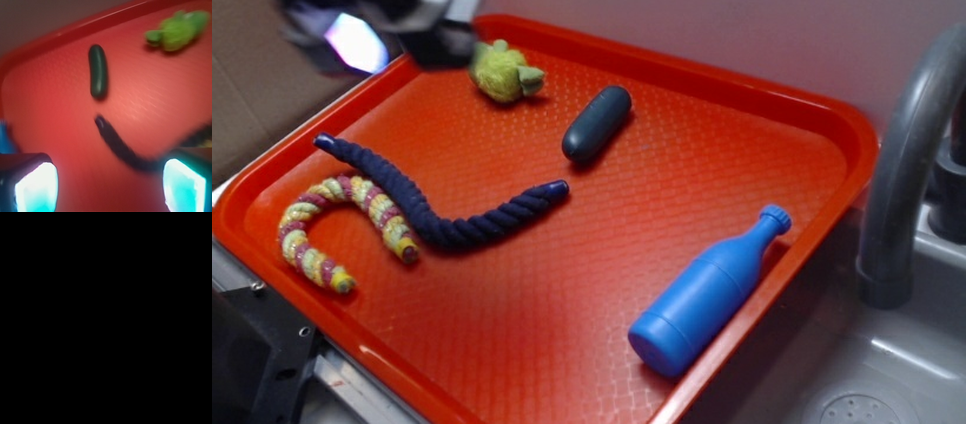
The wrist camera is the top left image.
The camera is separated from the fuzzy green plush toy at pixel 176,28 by 169 mm.
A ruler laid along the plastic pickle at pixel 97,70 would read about 78 mm.
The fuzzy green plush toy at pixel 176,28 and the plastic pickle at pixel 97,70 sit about 110 mm from each other.
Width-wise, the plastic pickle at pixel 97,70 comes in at 24 mm.
